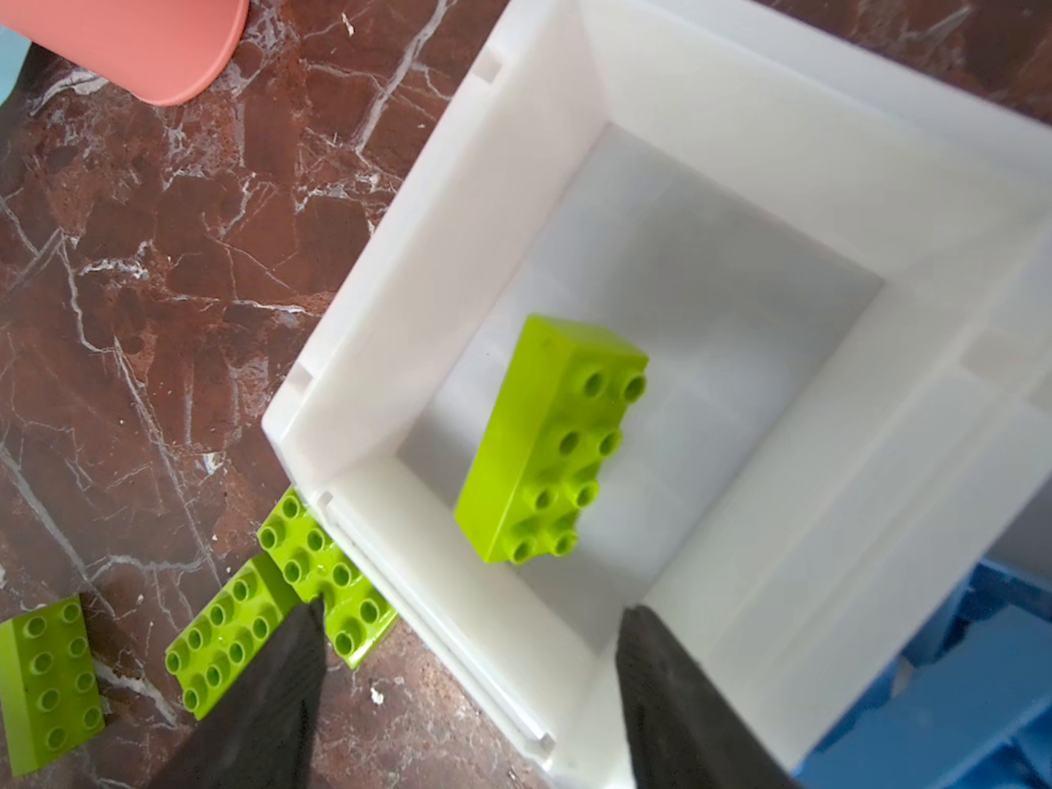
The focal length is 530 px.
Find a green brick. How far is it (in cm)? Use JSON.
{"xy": [298, 544], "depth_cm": 20.9}
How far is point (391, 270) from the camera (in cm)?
13.5
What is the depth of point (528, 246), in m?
0.198
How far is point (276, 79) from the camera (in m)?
0.255
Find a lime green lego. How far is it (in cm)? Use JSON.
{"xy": [574, 380], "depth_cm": 13.6}
